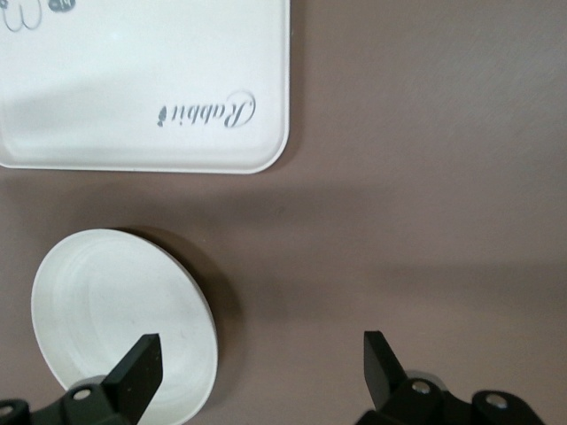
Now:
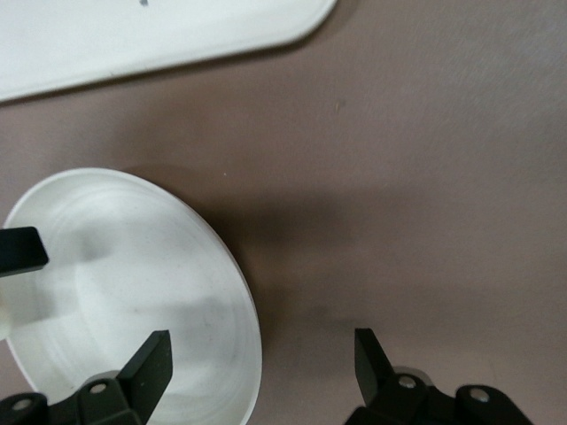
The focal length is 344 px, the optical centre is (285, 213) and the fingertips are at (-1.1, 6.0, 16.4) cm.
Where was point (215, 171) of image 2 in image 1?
[196, 236]
